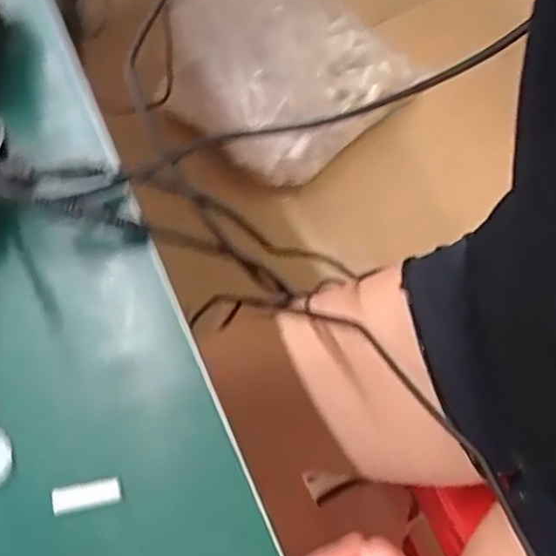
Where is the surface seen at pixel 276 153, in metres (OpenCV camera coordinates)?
(-0.002, -0.194, 1.079)

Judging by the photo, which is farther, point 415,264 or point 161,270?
point 415,264

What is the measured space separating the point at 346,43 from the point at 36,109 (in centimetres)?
88.6

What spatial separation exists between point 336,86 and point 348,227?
23.3 cm

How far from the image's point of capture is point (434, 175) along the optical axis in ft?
3.954

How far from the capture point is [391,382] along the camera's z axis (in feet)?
1.819

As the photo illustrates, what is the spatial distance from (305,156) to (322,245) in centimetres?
15.1

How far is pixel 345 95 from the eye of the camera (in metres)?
1.139

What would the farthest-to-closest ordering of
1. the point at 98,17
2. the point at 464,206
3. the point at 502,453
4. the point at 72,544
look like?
the point at 464,206 > the point at 98,17 > the point at 502,453 > the point at 72,544

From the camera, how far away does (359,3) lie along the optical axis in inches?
53.32

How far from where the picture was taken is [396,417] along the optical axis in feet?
1.811

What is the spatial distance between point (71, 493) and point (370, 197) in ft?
3.038

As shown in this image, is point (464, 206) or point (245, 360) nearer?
point (245, 360)

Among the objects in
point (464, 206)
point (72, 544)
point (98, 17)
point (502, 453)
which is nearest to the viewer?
point (72, 544)

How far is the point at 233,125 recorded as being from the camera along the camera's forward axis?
3.803 ft

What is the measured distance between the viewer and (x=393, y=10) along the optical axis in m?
1.400

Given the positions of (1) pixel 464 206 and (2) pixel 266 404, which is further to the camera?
(1) pixel 464 206

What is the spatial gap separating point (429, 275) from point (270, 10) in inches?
26.38

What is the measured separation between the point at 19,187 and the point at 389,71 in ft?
2.982

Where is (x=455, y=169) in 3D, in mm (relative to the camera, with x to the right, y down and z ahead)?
(309, -190, 1209)

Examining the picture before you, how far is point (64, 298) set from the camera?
36.7cm

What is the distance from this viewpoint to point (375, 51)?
3.762 ft

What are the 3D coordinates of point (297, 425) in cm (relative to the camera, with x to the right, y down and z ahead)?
(1.6, 11.7, 57.4)
